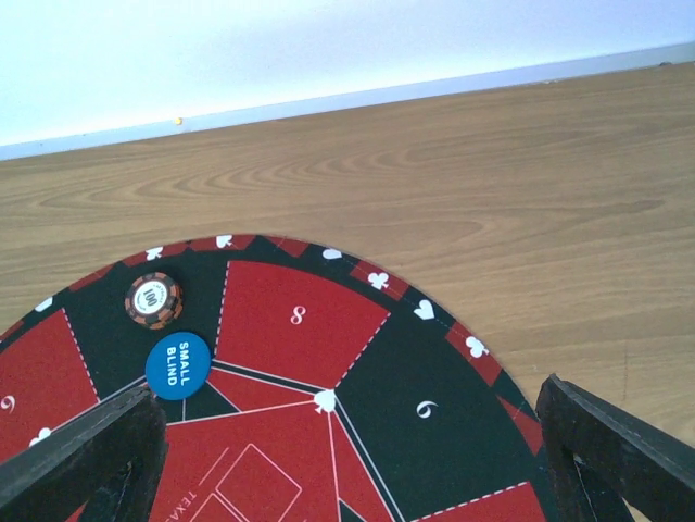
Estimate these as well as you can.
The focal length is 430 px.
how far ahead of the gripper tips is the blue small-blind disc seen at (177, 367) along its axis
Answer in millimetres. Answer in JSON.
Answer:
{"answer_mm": 169}
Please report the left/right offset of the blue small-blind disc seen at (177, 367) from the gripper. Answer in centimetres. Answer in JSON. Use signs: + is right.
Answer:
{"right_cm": -12.4}
